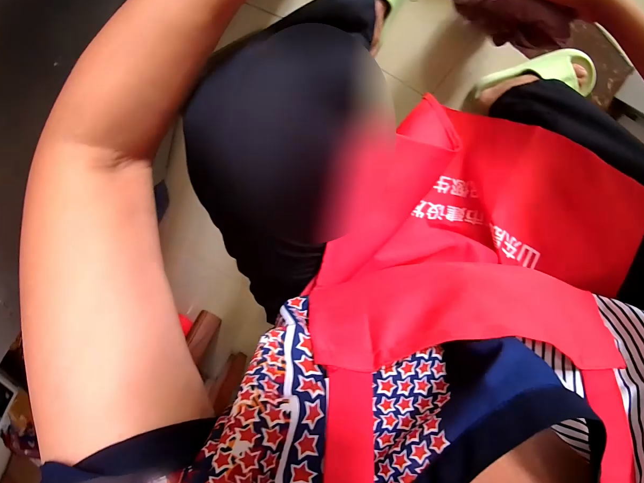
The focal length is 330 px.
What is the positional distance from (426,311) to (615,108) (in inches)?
26.51

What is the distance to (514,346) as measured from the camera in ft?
0.417

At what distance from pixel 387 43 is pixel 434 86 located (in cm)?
12.2

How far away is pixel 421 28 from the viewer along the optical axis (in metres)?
0.485

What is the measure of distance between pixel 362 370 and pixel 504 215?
25.1 centimetres

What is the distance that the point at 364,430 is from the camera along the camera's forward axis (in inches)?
5.37

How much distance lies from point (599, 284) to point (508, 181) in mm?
147

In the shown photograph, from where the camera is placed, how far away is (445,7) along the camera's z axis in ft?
1.456

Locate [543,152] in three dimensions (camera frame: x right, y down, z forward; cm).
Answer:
(23.3, -10.1, 28.5)

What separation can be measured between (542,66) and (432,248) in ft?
1.395

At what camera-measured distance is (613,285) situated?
21.4 cm

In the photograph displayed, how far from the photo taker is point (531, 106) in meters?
0.375

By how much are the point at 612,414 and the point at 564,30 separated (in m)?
0.362

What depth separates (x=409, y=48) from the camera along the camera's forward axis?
0.517m

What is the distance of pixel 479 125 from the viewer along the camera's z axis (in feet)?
1.190

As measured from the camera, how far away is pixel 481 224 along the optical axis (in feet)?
1.179

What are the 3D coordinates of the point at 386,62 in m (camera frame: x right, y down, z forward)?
(0.113, -0.344, 0.552)

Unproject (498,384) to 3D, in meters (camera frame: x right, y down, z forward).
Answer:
(0.073, 0.061, 0.114)
